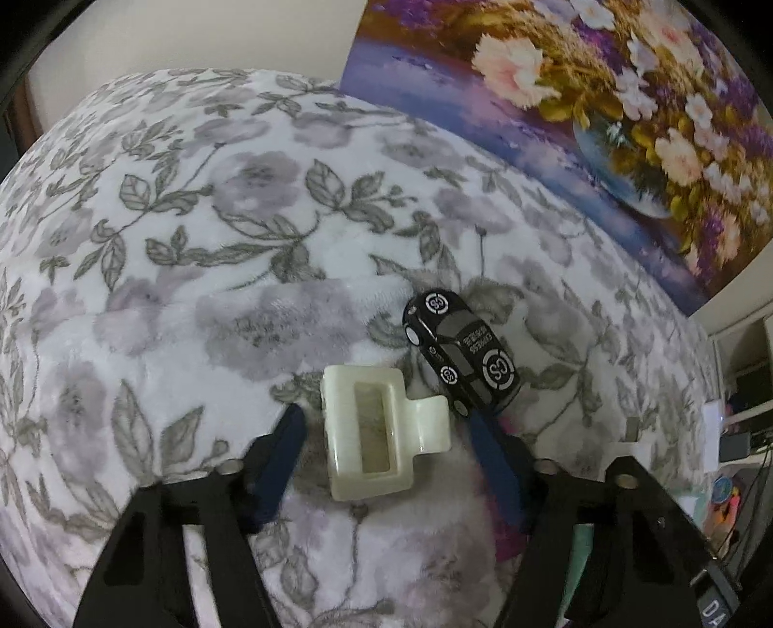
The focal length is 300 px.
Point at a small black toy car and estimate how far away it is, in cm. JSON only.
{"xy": [460, 347], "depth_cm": 13.0}
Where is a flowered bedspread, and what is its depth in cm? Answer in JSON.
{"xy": [207, 238], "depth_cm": 14.2}
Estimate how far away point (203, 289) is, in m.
0.132
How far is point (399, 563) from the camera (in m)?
0.110
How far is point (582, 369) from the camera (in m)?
0.177
